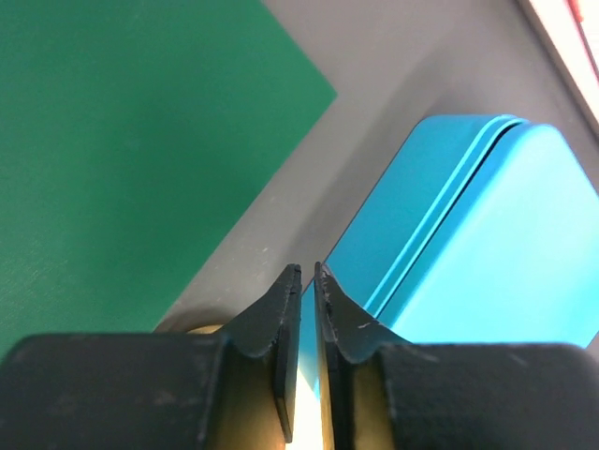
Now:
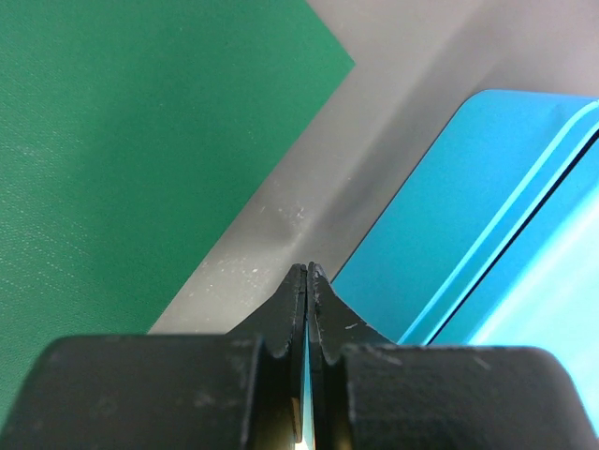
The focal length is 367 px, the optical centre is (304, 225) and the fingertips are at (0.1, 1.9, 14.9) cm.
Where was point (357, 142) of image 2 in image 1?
[337, 156]
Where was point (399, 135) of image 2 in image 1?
[368, 151]
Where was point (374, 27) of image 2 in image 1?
[350, 70]
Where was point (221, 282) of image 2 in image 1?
[238, 257]
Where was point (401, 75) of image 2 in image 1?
[370, 105]
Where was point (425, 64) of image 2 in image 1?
[386, 97]
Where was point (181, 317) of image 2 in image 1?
[205, 287]
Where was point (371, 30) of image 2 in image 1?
[347, 72]
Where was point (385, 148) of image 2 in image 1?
[358, 161]
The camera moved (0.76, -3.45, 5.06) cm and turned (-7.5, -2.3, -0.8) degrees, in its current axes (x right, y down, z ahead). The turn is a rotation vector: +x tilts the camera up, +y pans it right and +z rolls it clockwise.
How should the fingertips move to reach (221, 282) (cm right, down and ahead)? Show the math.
Same point in image 1: (238, 257)
Lens distortion: small
Without the rotation = (238, 257) rotated by (7.5, 2.3, 0.8) degrees = (253, 208)
Shift in y = 208 - 282 = -74 px
Pixels from centre = 208 - 225 = -17 px
Depth = (focal length × move down - pixels from centre × move ahead) / shift = (367 × (-3.45) - (-17) × 5.06) / (-74) = (-1266.15 - (-86.02)) / (-74) = -1180.13 / (-74) = 15.9 cm
Right of the camera = (x - centre x) × depth / focal length = (221 - 304) × 15.9 / 367 = -3.6 cm
Down from the camera = (y - centre y) × depth / focal length = (282 - 225) × 15.9 / 367 = 2.5 cm
Offset = (right, down, depth) - fingertips = (-3.6, 2.5, 15.9) - (0.1, 1.9, 14.9) = (-3.7, 0.6, 1.0) cm
If I closed now, would that point be between the fingertips? maybe
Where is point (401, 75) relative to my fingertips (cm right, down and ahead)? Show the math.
Same point in image 1: (370, 105)
Lens distortion: small
Without the rotation = (370, 105) rotated by (7.5, 2.3, 0.8) degrees = (391, 49)
Shift in y = 49 - 75 = -26 px
Pixels from centre = 49 - 225 = -176 px
Depth = (focal length × move down - pixels from centre × move ahead) / shift = (367 × (-3.45) - (-176) × 5.06) / (-26) = (-1266.15 - (-890.56)) / (-26) = -375.59 / (-26) = 14.4 cm
Right of the camera = (x - centre x) × depth / focal length = (401 - 304) × 14.4 / 367 = 3.8 cm
Down from the camera = (y - centre y) × depth / focal length = (75 - 225) × 14.4 / 367 = -5.9 cm
Offset = (right, down, depth) - fingertips = (3.8, -5.9, 14.4) - (0.1, 1.9, 14.9) = (3.7, -7.8, -0.5) cm
If I closed now, would that point be between the fingertips? no
